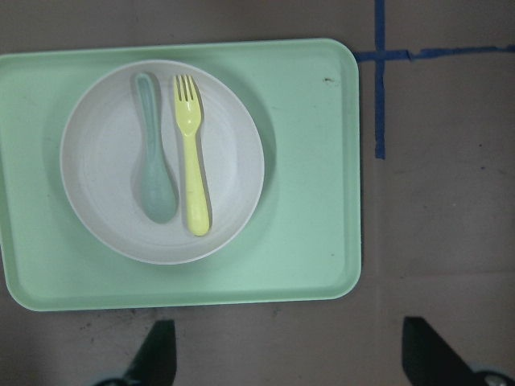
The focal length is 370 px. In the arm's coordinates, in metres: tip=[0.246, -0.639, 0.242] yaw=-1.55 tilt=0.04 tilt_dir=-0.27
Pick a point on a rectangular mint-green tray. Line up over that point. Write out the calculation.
Rectangular mint-green tray: at (298, 249)
Going straight down, the gripper lands at: (270, 233)
Error right in the image: about 0.030 m
Error up in the image: about -0.019 m
Image right, in the arm's axes = (cos(yaw), sin(yaw)) = (cos(-1.55), sin(-1.55)) = (0.021, -1.000)
Image up, in the arm's axes = (-sin(yaw), cos(yaw)) = (1.000, 0.021)
Move = error right * image right + error up * image up = 0.030 * (0.021, -1.000) + (-0.019) * (1.000, 0.021) = (-0.018, -0.030) m
Goal = tip + move = (0.246, -0.639) + (-0.018, -0.030) = (0.228, -0.669) m
Length of the move = sqrt((-0.018)^2 + (-0.030)^2) = 0.035 m
Lined up before the move (within 0.02 m)? 0.035 >= 0.02, so no
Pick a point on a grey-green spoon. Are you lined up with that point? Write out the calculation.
Grey-green spoon: at (158, 192)
Going straight down, the gripper lands at: (270, 233)
Error right in the image: about -0.116 m
Error up in the image: about 0.046 m
Image right, in the arm's axes = (cos(yaw), sin(yaw)) = (cos(-1.55), sin(-1.55)) = (0.021, -1.000)
Image up, in the arm's axes = (-sin(yaw), cos(yaw)) = (1.000, 0.021)
Move = error right * image right + error up * image up = -0.116 * (0.021, -1.000) + 0.046 * (1.000, 0.021) = (0.044, 0.117) m
Goal = tip + move = (0.246, -0.639) + (0.044, 0.117) = (0.290, -0.522) m
Length of the move = sqrt(0.044^2 + 0.117^2) = 0.125 m
Lined up (within 0.02 m)? 0.125 >= 0.02, so no
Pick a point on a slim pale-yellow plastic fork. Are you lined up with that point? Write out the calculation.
Slim pale-yellow plastic fork: at (187, 96)
Going straight down, the gripper lands at: (270, 233)
Error right in the image: about -0.079 m
Error up in the image: about 0.142 m
Image right, in the arm's axes = (cos(yaw), sin(yaw)) = (cos(-1.55), sin(-1.55)) = (0.021, -1.000)
Image up, in the arm's axes = (-sin(yaw), cos(yaw)) = (1.000, 0.021)
Move = error right * image right + error up * image up = -0.079 * (0.021, -1.000) + 0.142 * (1.000, 0.021) = (0.140, 0.082) m
Goal = tip + move = (0.246, -0.639) + (0.140, 0.082) = (0.386, -0.557) m
Length of the move = sqrt(0.140^2 + 0.082^2) = 0.162 m
Lined up (within 0.02 m)? 0.162 >= 0.02, so no
